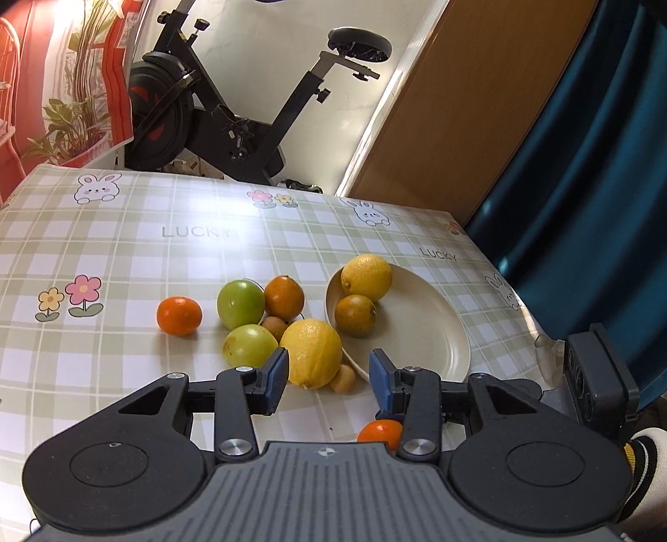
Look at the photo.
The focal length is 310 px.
Question: Going by depth from the camera, is the surface at x=390, y=533 the nearer one relative to the surface at x=333, y=282? Write 1 for yes and 0 for no.
Answer: 1

Question: How far is the surface at x=423, y=143 from where the picture was taken?
Answer: 645 mm

Question: What is the distance between the camera and the surface at x=412, y=282?
Answer: 415 mm

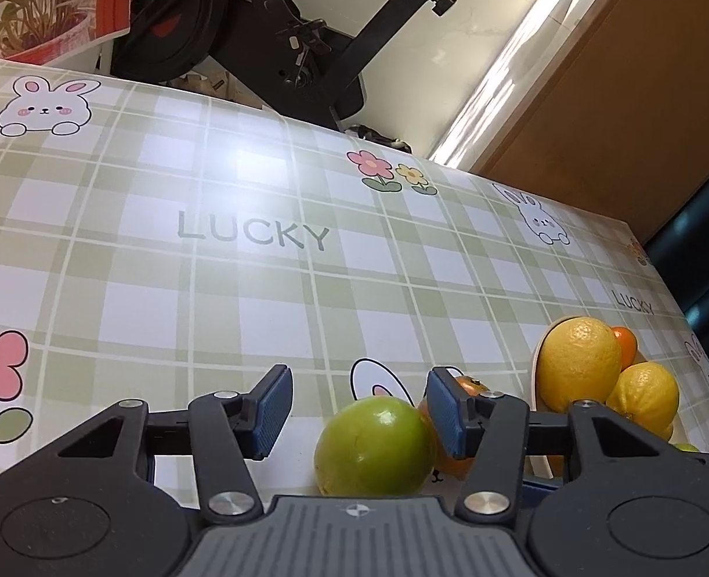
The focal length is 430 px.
Question: Going by depth from the camera, is the surface at x=402, y=457 the nearer one relative to the surface at x=165, y=132? Write 1 for yes and 0 for no.
Answer: 1

Question: How far is the surface at x=522, y=101 from where the picture was taken?
Answer: 577 mm

Question: What is the distance between the camera and the surface at x=114, y=61?
Answer: 893 mm

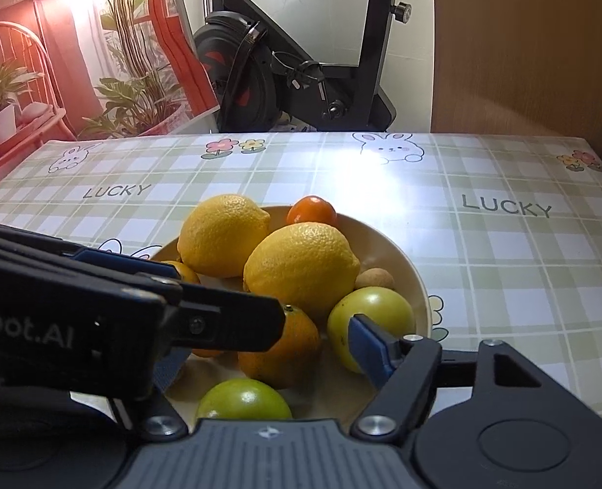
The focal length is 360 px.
Question: Going by depth from the camera, is the surface at x=293, y=119 the nearer one relative to the surface at x=451, y=233? Write 1 for yes and 0 for no.
Answer: 0

Question: How far is the surface at x=497, y=232 from where the picture was taken?
Answer: 268 mm

Question: What is the distance between the camera and the surface at x=330, y=368?
Answer: 195 mm

